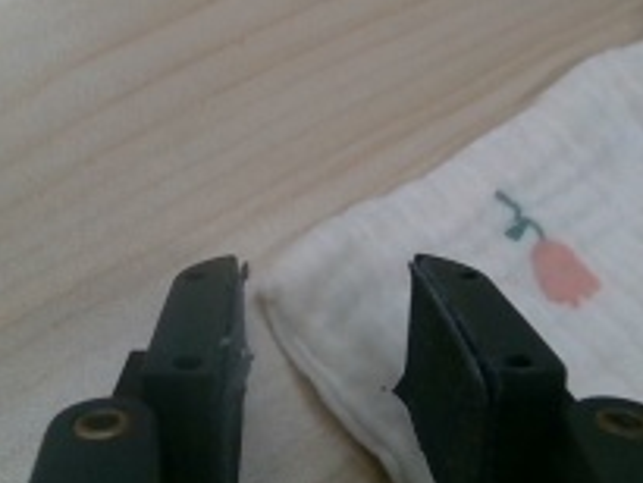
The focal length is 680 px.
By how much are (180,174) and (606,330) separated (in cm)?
9.0

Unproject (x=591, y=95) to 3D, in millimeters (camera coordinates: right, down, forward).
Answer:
(66, -36, 175)

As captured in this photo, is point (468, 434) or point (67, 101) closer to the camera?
point (468, 434)

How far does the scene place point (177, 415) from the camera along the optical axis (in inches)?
2.75

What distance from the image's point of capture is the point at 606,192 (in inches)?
6.30

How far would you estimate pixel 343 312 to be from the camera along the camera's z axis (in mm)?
123

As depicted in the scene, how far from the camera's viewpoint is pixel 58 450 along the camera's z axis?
2.43 inches

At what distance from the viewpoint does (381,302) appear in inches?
4.52

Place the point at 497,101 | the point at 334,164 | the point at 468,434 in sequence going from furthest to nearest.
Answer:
the point at 497,101 > the point at 334,164 > the point at 468,434

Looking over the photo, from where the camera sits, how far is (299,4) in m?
0.163

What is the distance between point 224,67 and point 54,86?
0.117 feet

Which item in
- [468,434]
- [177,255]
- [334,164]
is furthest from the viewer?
[334,164]

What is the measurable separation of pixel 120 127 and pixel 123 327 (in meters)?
0.043

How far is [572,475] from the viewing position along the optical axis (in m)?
0.068

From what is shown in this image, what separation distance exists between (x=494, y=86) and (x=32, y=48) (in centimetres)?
10.5

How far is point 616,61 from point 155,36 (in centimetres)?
11.9

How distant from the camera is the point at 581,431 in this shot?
0.230 ft

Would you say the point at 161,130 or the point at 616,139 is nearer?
the point at 161,130

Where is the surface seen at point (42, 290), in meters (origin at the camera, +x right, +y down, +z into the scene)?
(-0.047, 0.008, 0.110)

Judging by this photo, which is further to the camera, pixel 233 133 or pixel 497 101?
pixel 497 101

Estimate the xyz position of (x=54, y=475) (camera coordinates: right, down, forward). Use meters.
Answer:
(-0.024, 0.021, 0.058)

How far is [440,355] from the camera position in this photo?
0.283 feet

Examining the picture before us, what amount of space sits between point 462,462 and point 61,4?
0.401ft
